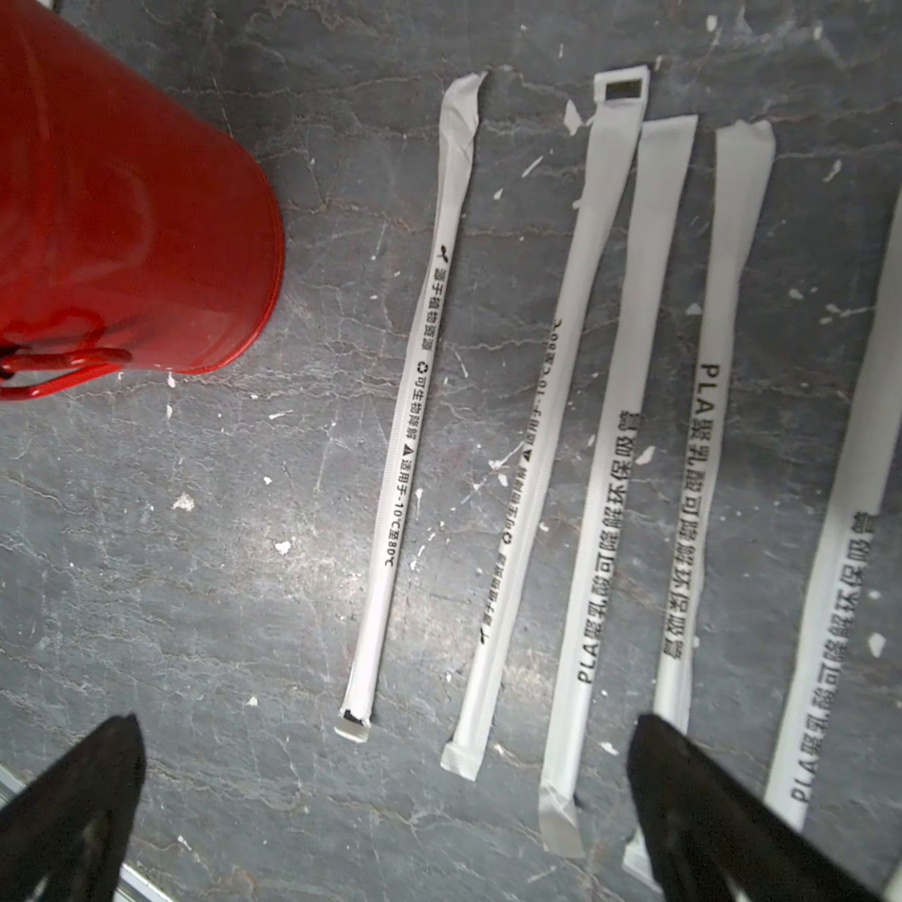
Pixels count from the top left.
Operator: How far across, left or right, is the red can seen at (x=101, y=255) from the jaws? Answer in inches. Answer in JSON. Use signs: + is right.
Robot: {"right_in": -3}
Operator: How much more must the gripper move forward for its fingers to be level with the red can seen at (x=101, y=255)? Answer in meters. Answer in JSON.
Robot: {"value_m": 0.07}
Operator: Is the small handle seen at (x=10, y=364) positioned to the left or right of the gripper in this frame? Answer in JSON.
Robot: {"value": "left"}
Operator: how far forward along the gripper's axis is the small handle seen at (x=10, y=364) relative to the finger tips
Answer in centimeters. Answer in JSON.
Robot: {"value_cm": 5}
